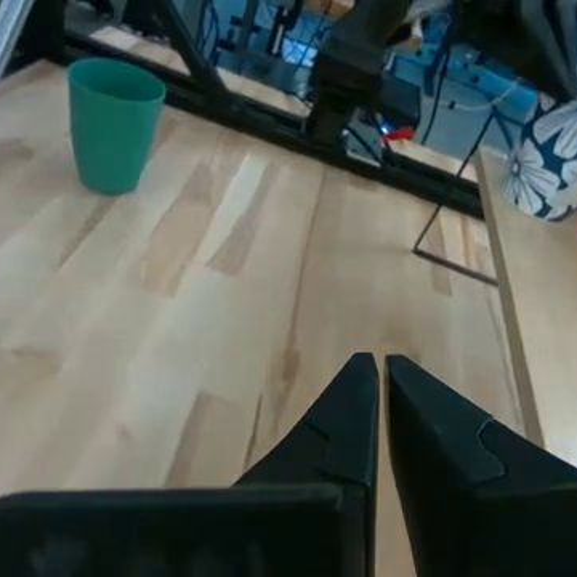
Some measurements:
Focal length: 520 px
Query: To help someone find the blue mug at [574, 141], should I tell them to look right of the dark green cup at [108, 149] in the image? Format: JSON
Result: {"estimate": "yes"}
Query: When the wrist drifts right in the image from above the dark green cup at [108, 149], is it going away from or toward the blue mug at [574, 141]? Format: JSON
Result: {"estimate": "toward"}
